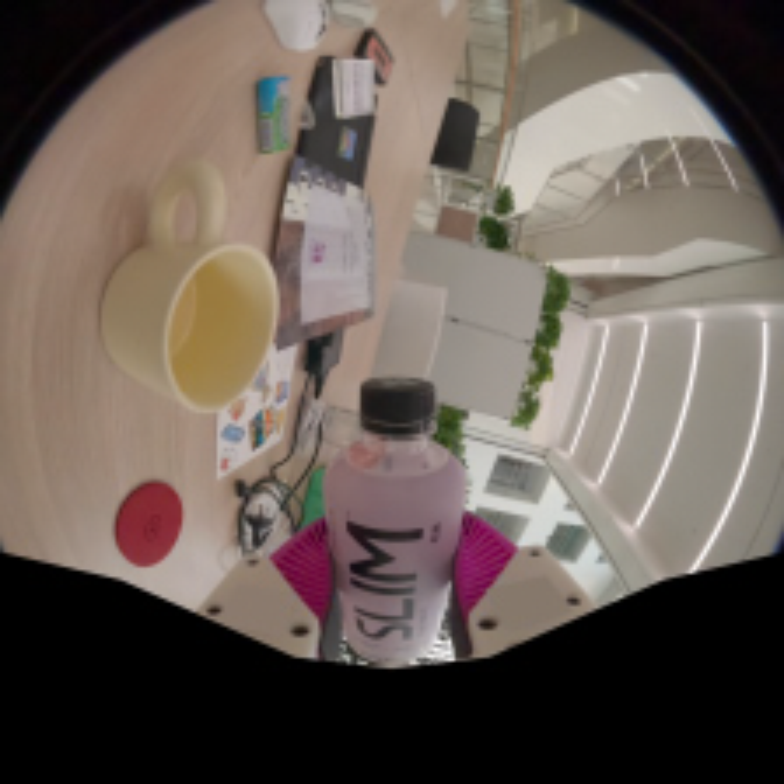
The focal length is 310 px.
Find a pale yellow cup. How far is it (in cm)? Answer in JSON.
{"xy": [208, 323], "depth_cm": 17.7}
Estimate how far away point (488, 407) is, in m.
2.822
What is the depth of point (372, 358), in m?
0.887
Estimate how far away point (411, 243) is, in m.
2.728
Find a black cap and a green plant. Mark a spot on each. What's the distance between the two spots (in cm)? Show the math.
Black cap: at (400, 407), depth ≈ 9.4 cm
Green plant: at (547, 341), depth ≈ 272.5 cm
Offset across the image ≈ 159.2 cm
Depth offset = 272.5 - 9.4 = 263.1 cm
Total distance = √(offset across the image² + depth offset²) = √(159.2² + 263.1²) = 307.5 cm
